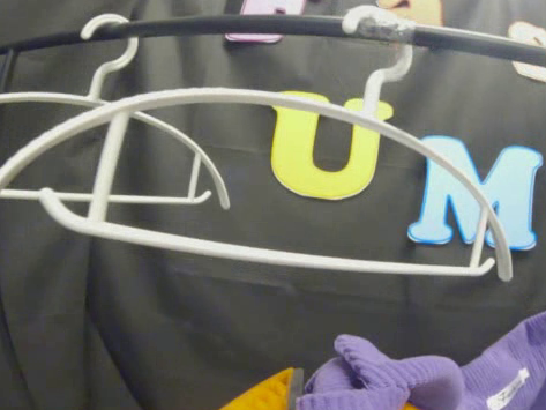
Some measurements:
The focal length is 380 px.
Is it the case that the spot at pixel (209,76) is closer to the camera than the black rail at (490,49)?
no
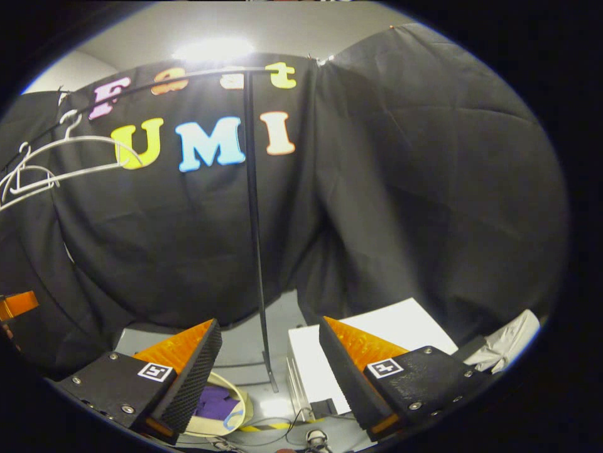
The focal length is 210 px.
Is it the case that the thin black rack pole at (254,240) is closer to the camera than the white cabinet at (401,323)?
yes
